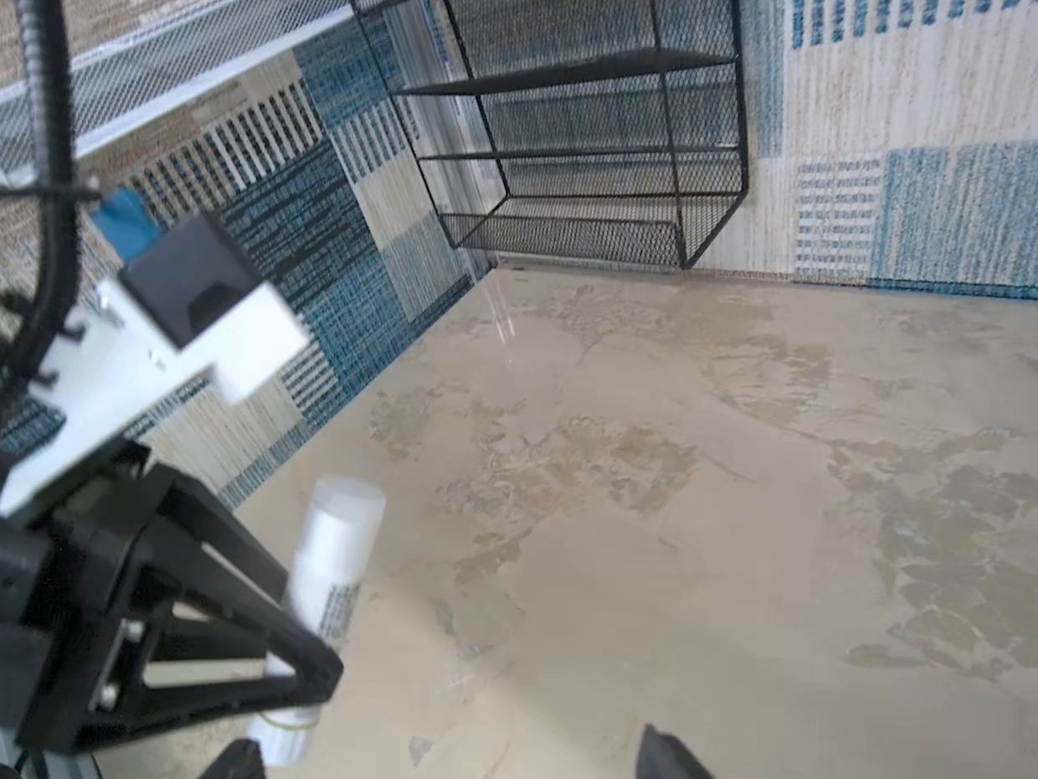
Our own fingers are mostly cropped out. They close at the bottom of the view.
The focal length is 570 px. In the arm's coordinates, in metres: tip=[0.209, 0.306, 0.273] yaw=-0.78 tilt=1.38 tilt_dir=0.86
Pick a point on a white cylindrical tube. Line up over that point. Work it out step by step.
White cylindrical tube: pixel (347, 504)
Spot straight below the gripper: below the image
Gap right in the image ≈ -0.044 m
Gap up in the image ≈ 0.099 m
Image right, in the arm's axes = (cos(yaw), sin(yaw)) = (cos(-0.78), sin(-0.78)) = (0.711, -0.703)
Image up, in the arm's axes = (-sin(yaw), cos(yaw)) = (0.703, 0.711)
Move = gap right · image right + gap up · image up = -0.044 · (0.711, -0.703) + 0.099 · (0.703, 0.711) = (0.038, 0.101) m
Goal = tip + move = (0.209, 0.306) + (0.038, 0.101) = (0.247, 0.407) m
Length of the move = √(0.038² + 0.101²) = 0.108 m
Lined up already (within 0.02 m)? 0.108 ≥ 0.02, so no
